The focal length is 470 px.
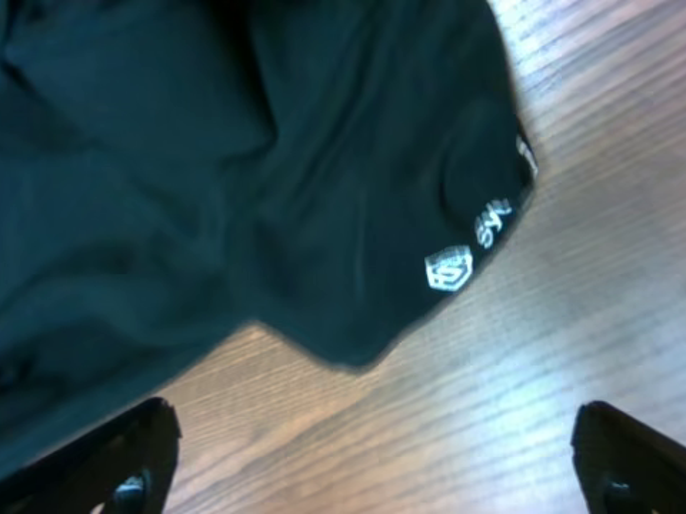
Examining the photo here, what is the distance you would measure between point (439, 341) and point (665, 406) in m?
0.10

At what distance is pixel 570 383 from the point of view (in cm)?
19.7

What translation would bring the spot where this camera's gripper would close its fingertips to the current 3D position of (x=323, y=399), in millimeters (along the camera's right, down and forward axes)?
(-16, 41, 153)

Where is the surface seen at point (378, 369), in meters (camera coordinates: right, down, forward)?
(0.018, 0.056, 0.230)

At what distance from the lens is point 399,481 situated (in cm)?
24.7

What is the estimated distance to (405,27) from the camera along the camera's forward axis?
16.6cm

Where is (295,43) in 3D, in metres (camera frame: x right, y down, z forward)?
(-0.019, -0.085, 0.185)

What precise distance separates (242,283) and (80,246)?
118mm

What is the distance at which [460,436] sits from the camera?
225 millimetres

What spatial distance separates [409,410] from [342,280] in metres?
0.08

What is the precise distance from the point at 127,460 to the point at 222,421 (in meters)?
0.21

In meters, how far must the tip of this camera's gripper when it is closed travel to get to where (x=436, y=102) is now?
0.12

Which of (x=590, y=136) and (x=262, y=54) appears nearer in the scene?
(x=590, y=136)

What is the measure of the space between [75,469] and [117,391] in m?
0.25

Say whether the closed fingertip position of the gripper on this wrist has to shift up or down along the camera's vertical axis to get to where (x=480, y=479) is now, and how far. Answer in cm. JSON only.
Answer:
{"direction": "down", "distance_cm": 7.8}

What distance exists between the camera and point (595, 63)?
0.519ft

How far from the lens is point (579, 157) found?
0.555ft

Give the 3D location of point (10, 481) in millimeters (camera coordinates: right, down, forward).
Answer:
(-43, 29, 63)

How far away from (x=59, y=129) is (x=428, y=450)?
242mm

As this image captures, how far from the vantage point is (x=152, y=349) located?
271 millimetres

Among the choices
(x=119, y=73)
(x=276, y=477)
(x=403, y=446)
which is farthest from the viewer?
(x=276, y=477)

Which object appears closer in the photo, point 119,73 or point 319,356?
point 119,73

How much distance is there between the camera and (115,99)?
0.629 feet

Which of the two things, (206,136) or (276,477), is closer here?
(206,136)

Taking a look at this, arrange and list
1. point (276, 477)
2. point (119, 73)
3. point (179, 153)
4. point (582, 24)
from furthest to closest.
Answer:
point (276, 477) > point (179, 153) > point (119, 73) > point (582, 24)

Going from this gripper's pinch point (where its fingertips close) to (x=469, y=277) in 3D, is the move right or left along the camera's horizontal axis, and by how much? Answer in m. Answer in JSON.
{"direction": "right", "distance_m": 0.048}

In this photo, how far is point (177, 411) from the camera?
0.954ft
